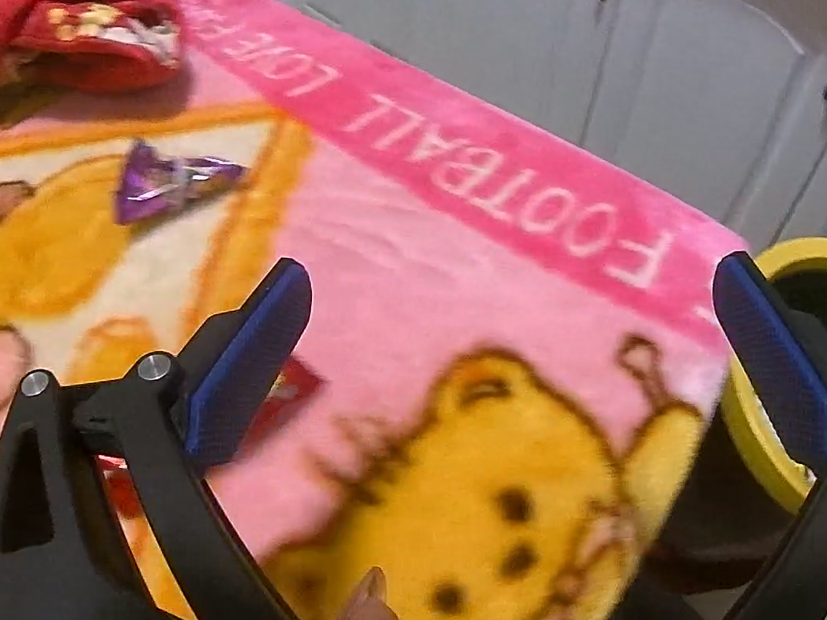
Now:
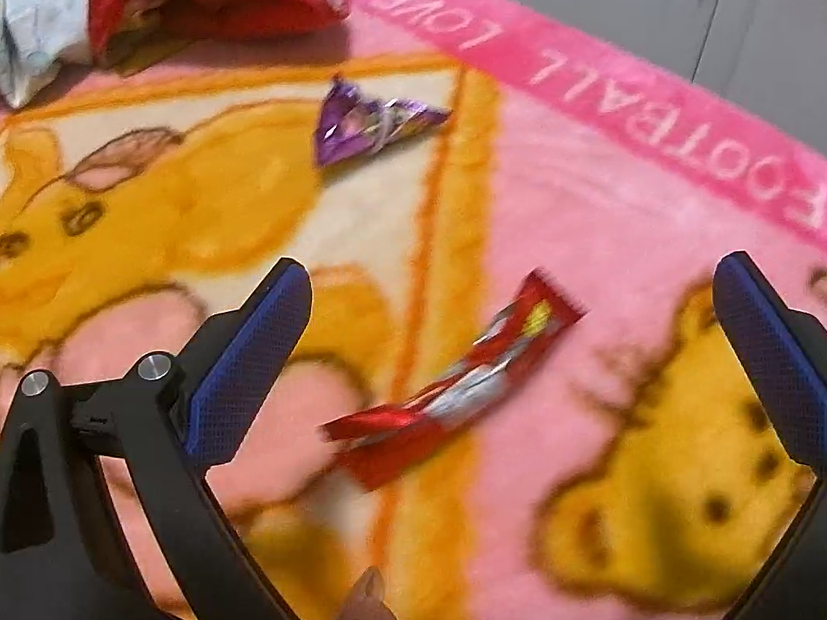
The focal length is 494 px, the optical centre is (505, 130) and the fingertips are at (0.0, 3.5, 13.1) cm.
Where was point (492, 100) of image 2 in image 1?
[301, 151]
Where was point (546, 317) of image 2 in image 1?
[282, 383]
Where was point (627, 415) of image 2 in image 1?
[358, 489]
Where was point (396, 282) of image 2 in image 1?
[170, 336]
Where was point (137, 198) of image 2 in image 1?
out of view
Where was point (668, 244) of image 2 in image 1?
[444, 308]
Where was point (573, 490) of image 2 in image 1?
[296, 552]
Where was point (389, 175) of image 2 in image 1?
[186, 231]
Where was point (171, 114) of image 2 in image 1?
[32, 166]
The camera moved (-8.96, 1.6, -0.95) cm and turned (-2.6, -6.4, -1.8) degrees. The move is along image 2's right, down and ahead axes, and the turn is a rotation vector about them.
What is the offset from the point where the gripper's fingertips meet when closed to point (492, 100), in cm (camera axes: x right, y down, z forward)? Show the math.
In image 1: (301, 151)
Lens distortion: too large to triangulate
Depth by eye ≈ 32.4 cm
Right of the camera = (x − centre x) × depth ÷ focal length = (492 − 505) × 32.4 ÷ 494 = -0.9 cm
Down from the camera = (y − centre y) × depth ÷ focal length = (100 − 130) × 32.4 ÷ 494 = -2.0 cm
From the fingertips = (right, down, depth) − fingertips = (-0.9, -2.0, 32.4) − (0.0, 3.5, 13.1) = (-0.9, -5.5, 19.3) cm
Between the fingers? no
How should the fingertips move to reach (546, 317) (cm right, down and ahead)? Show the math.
In image 1: (282, 383)
Lens distortion: too large to triangulate
Depth by eye ≈ 18.2 cm
Right of the camera ≈ 1.6 cm
Down from the camera ≈ 7.3 cm
From the fingertips = (right, down, depth) − fingertips = (1.6, 7.3, 18.2) − (0.0, 3.5, 13.1) = (1.6, 3.8, 5.1) cm
Between the fingers? no
